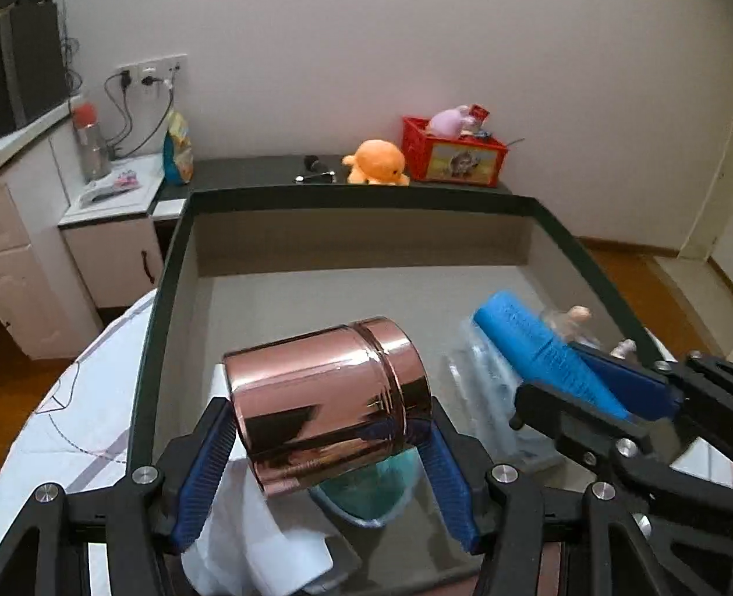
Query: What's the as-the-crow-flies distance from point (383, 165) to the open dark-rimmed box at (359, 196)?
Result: 784mm
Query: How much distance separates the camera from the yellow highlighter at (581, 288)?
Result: Yellow highlighter not visible
